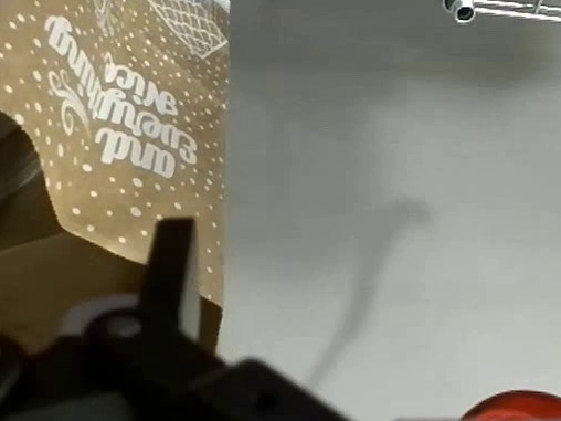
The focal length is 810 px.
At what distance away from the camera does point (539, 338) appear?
0.87 m

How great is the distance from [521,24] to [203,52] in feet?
3.17

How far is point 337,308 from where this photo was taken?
35.65 inches

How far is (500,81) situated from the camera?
1238 millimetres

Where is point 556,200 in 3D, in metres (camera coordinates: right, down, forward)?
(0.350, -0.013, 1.035)

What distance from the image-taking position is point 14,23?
0.34 metres

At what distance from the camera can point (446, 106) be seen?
119.0 cm

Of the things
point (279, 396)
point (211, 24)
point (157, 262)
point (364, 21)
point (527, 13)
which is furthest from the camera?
point (364, 21)

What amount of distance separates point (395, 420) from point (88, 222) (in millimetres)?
536

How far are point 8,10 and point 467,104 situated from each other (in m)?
0.95

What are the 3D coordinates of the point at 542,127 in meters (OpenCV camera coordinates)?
(0.370, -0.118, 1.146)

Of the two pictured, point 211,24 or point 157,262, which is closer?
point 157,262

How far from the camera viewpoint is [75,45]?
0.38 m

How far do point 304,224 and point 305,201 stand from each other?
43 millimetres

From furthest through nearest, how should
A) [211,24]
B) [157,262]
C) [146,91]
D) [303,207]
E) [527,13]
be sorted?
[303,207]
[527,13]
[211,24]
[146,91]
[157,262]

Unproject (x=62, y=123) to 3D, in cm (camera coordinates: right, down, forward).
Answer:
(-9.4, -3.8, 34.6)

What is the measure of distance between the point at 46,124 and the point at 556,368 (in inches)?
26.27

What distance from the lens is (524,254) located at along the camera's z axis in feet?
3.16

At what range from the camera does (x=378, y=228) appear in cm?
100.0

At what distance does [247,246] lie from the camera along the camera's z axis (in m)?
0.98

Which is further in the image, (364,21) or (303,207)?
(364,21)

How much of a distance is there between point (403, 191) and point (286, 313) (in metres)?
0.25

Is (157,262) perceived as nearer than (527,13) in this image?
Yes
